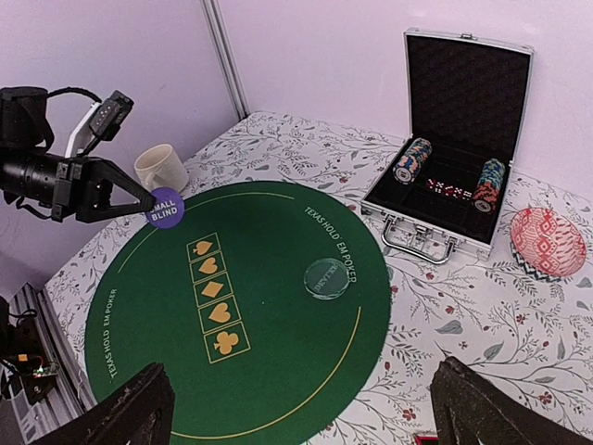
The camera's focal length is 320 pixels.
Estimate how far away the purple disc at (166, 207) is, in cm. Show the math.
Real size ≈ 4.4 cm
Endpoints: (160, 228), (172, 189)
Apparent size = √((172 − 160)² + (228 − 189)²) = 41 px
Depth = focal length × real size ÷ apparent size = 320 × 4.4 ÷ 41 = 34.3 cm
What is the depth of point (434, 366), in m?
0.303
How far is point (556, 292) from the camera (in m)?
0.317
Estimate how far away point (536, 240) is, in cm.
36.4
